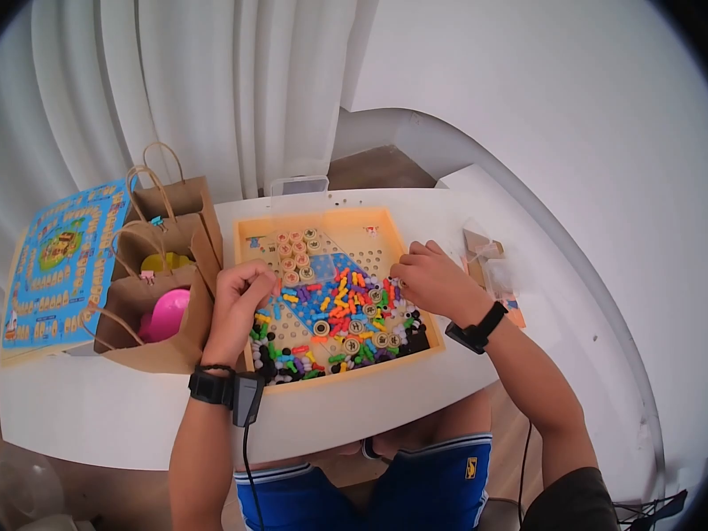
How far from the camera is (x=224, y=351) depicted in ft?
0.910

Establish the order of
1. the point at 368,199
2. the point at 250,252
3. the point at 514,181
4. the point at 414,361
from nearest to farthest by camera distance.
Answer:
the point at 414,361
the point at 250,252
the point at 368,199
the point at 514,181

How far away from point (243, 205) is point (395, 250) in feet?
1.030

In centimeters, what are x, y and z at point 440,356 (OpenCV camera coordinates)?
(13.8, 14.1, 39.5)

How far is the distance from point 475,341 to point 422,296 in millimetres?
100

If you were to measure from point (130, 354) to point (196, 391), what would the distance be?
3.68 inches

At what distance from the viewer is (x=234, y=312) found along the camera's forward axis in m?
0.274

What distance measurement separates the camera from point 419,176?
1763 millimetres

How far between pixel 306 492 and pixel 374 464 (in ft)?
2.016

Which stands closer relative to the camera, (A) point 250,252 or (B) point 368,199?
(A) point 250,252

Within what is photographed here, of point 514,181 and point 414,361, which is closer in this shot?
point 414,361

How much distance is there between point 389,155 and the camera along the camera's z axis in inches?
72.45

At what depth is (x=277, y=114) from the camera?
78.2cm

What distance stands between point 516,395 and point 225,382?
37.4 cm

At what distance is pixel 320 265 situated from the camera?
47.2 centimetres

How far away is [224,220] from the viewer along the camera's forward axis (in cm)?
48.2

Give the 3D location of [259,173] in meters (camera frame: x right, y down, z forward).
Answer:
(-0.352, -0.353, 0.952)

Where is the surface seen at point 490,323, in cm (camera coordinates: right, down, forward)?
(18.2, 7.4, 32.4)

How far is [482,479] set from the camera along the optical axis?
373mm

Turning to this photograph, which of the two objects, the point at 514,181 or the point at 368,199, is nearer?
the point at 368,199

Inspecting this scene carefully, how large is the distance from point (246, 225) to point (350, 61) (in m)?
0.785

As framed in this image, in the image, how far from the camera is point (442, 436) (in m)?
0.467

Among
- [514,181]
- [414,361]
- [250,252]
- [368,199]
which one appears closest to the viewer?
[414,361]
